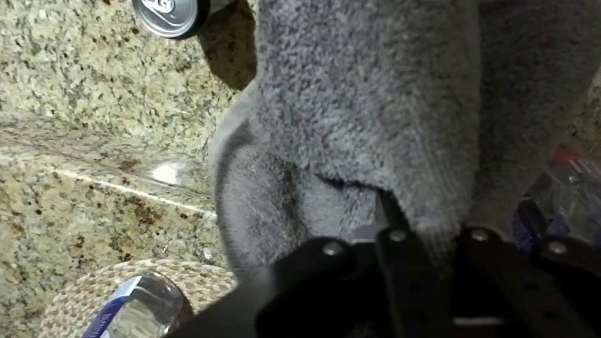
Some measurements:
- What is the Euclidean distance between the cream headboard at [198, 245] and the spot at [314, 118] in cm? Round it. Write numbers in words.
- Not in frame.
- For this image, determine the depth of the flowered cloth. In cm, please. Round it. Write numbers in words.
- No flowered cloth visible.
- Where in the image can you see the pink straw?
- Can't see any pink straw.
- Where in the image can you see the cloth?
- [366, 58]
